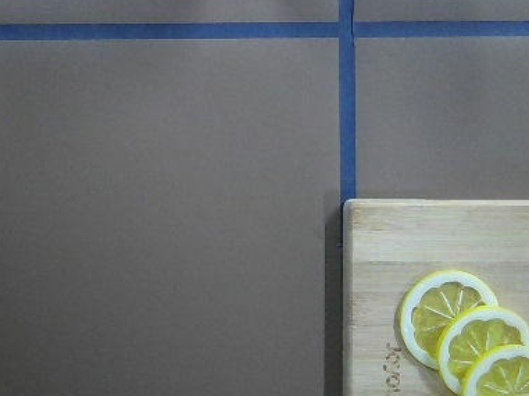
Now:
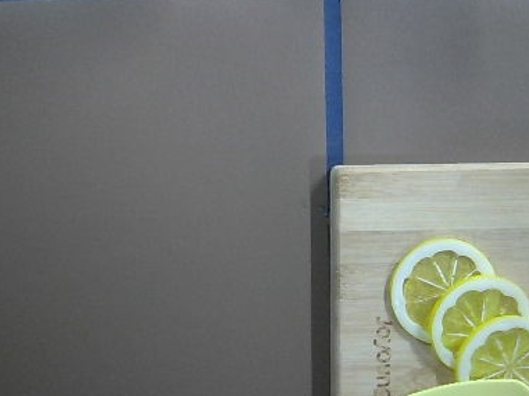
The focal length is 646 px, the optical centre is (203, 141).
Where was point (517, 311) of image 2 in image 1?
[519, 341]
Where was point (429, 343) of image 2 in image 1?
[437, 370]
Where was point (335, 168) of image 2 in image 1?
[348, 202]
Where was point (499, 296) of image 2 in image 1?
[502, 326]
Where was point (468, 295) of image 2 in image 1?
[473, 324]
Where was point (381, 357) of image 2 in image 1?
[390, 382]
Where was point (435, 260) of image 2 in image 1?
[442, 290]
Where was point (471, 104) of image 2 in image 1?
[476, 144]
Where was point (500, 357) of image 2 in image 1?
[504, 384]
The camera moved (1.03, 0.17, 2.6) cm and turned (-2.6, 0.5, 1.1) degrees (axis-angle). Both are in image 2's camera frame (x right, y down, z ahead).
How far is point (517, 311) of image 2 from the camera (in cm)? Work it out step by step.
Same point in image 1: (519, 341)
Lens distortion: small
Corrected for the turn = (519, 341) rotated by (2.6, -0.5, -1.1) degrees = (512, 303)
Disparity in y = 303 - 311 = -8 px, too small to triangulate
Depth ≈ 35.7 cm
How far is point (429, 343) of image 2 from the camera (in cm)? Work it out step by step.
Same point in image 1: (437, 370)
Lens distortion: small
Corrected for the turn = (437, 370) rotated by (2.6, -0.5, -1.1) degrees = (431, 332)
Disparity in y = 332 - 343 = -11 px
Pixels from centre = 332 - 141 = 191 px
Depth = (focal length · move down - pixels from centre · move ahead) / disparity = (646 · 0.17 - 191 · 2.6) / (-11) = (109.82 - 496.6) / (-11) = -386.78 / (-11) = 35.2 cm
